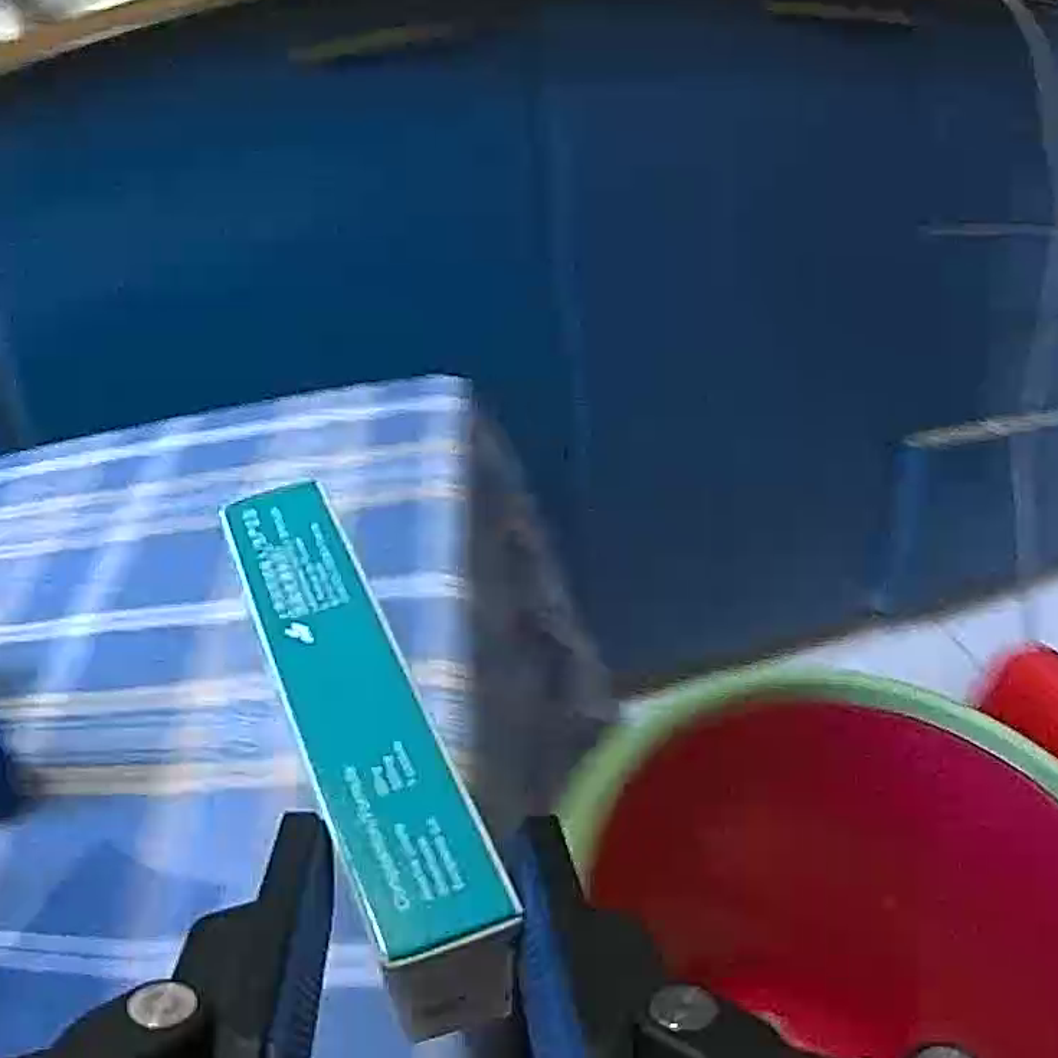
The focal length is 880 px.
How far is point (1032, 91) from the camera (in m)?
0.600
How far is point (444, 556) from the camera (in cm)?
34.1
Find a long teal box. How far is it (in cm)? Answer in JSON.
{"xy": [423, 868], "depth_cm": 10.5}
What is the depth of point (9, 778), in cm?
26.8
